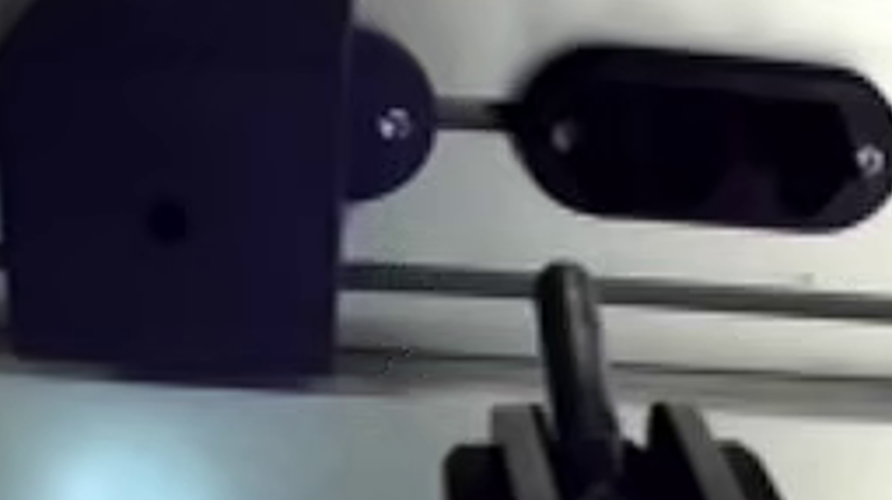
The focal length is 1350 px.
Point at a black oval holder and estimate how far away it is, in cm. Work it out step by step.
Position in the image: (704, 134)
Opposite edges: (697, 222), (711, 55)
Apparent size = sqrt((711 - 697)^2 + (222 - 55)^2) = 168 px
True size ≈ 4.3 cm
Distance = focal length * true size / apparent size = 1350 * 4.3 / 168 = 34.6 cm
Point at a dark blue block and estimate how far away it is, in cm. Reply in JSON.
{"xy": [169, 166], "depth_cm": 28.0}
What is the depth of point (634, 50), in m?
0.332
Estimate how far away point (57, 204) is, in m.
0.284
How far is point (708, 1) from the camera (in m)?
0.326
